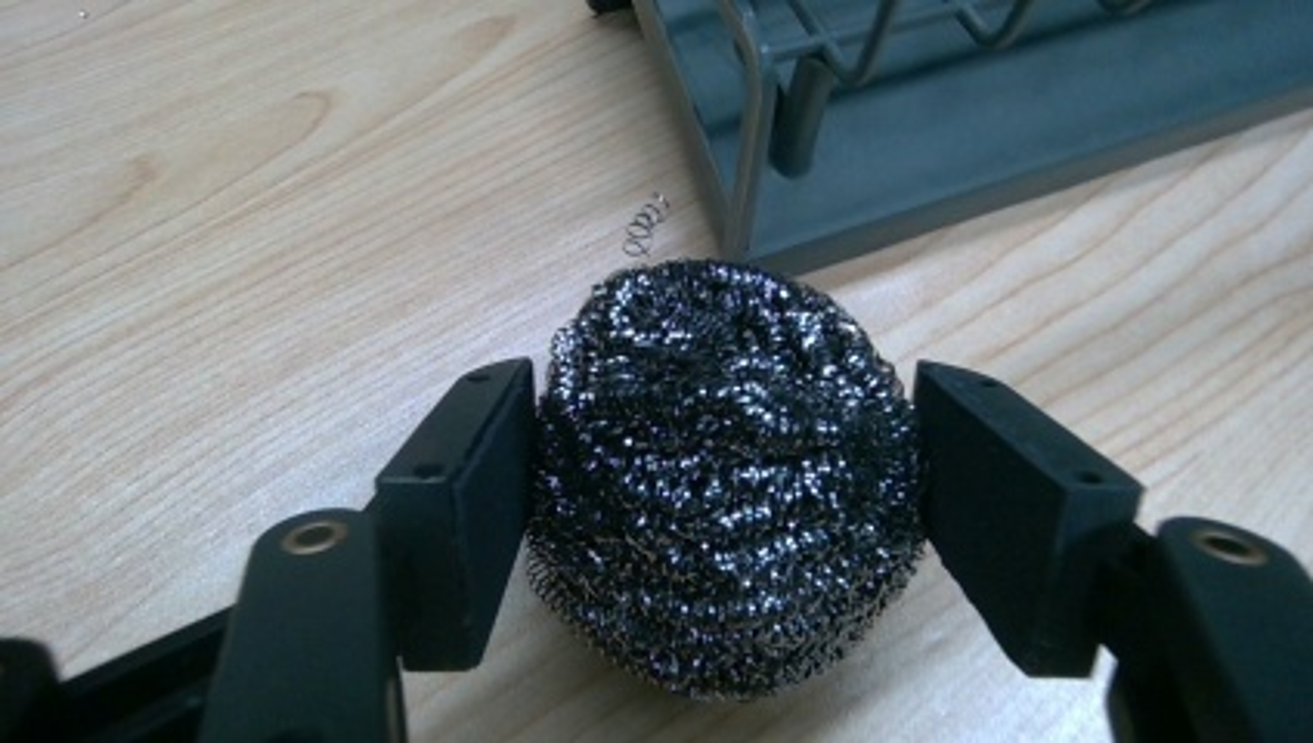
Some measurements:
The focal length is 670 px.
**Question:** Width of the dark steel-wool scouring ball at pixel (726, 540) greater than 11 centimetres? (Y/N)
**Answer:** N.

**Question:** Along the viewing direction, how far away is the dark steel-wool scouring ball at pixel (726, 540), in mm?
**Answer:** 73 millimetres, roughly.

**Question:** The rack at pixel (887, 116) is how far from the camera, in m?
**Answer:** 0.140 metres from the camera.

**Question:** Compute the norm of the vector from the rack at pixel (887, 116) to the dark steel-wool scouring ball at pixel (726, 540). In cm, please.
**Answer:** Just about 10.6 centimetres.

